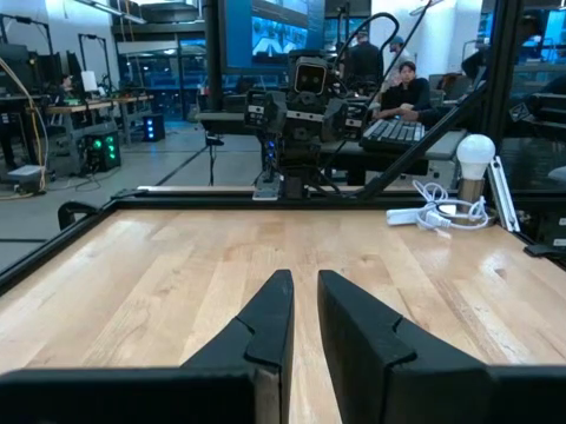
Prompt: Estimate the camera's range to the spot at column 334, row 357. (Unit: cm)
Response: ~8.7 cm

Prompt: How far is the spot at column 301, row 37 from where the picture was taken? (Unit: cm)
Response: ~126.4 cm

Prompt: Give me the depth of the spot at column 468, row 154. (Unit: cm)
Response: ~66.4 cm

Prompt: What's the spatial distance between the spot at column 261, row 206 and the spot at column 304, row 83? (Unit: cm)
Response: ~26.3 cm

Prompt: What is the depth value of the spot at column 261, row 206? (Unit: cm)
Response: ~76.3 cm

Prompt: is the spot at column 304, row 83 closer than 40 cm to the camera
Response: no

